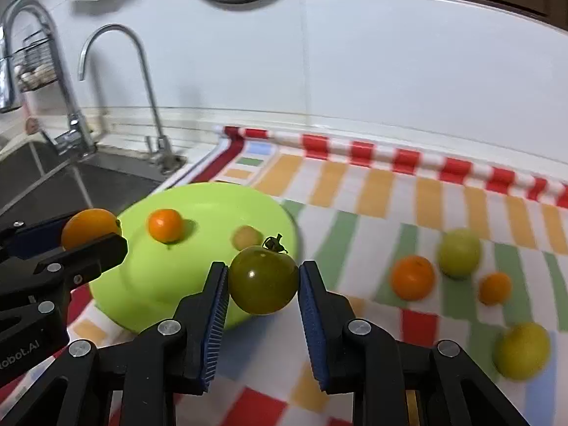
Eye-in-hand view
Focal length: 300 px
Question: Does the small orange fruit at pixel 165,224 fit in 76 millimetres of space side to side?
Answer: Yes

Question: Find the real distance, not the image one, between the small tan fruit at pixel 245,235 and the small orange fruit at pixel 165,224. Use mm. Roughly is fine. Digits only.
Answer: 86

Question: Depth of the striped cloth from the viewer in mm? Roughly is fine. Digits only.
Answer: 359

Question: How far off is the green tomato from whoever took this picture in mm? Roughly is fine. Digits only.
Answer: 110

